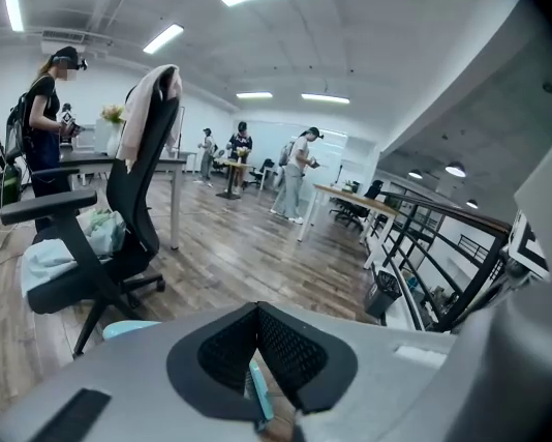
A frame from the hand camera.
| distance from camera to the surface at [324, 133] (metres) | 4.5 |
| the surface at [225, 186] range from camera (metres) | 4.0 |
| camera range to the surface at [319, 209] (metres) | 4.3 |
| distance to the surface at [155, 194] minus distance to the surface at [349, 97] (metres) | -1.5 |
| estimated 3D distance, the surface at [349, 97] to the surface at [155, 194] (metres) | 5.5 |
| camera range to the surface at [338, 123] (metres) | 4.2 |
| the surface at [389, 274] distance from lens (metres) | 1.2 |
